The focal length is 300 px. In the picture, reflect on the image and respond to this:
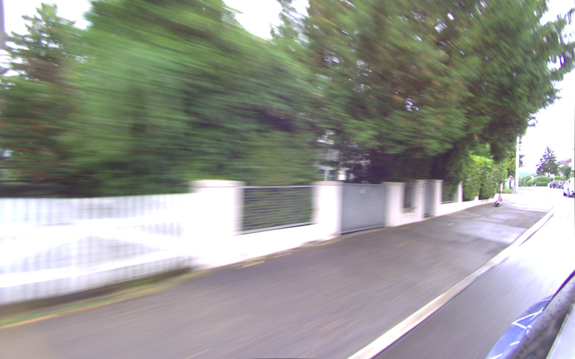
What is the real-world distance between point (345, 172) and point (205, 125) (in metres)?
5.71

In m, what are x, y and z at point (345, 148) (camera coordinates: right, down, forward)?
(1.41, -0.60, 6.76)

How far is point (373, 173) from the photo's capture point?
8.90 metres

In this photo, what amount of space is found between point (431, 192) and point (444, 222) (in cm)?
161

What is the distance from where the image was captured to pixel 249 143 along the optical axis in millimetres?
4834

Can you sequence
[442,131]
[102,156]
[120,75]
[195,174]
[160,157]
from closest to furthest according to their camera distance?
[120,75] → [195,174] → [160,157] → [102,156] → [442,131]

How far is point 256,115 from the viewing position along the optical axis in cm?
494

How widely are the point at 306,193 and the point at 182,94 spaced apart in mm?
3004

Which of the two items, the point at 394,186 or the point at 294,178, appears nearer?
the point at 294,178

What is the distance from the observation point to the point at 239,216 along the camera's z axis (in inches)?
197

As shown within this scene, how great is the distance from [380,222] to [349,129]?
3.15m

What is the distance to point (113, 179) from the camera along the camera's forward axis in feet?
23.0

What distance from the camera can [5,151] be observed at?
7.58 m

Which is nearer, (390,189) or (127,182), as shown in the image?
(127,182)

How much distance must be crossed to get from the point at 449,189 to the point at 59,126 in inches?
511

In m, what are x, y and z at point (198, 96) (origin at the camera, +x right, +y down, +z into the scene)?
(-1.19, -1.06, 4.13)

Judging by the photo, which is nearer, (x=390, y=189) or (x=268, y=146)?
(x=268, y=146)

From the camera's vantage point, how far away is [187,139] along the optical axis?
4.29 m

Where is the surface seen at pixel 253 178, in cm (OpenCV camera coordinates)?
(-50, 4, 500)

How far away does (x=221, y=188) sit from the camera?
440cm

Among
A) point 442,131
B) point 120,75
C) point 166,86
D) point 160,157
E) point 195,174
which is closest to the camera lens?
point 120,75

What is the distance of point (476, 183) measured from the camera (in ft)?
42.1

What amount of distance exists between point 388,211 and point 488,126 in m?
3.44
